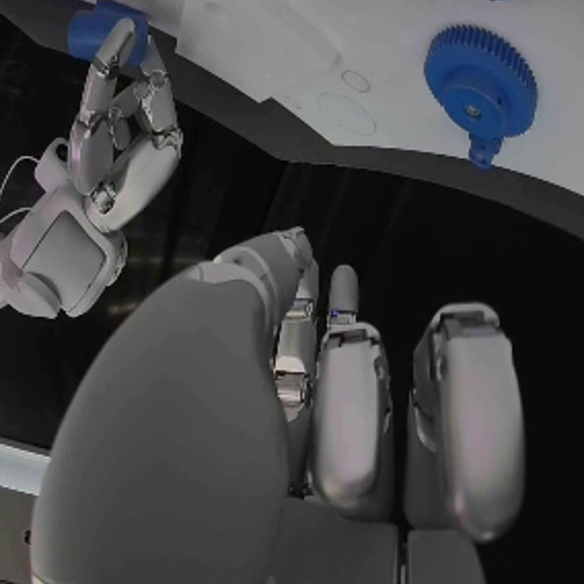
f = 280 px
Prompt: Between the spot at pixel column 169, row 225 and the spot at pixel column 95, row 338, how far is it? [cm] Tell me briefly.
Response: approx 50 cm

Prompt: Between the spot at pixel column 270, row 181 and the spot at pixel column 200, row 212, how far is it? [cm] Tell me briefly.
Response: approx 29 cm

Prompt: Between the spot at pixel column 274, row 50 and the spot at pixel column 393, row 107, how far is it? [cm] Tell me briefly.
Response: approx 10 cm

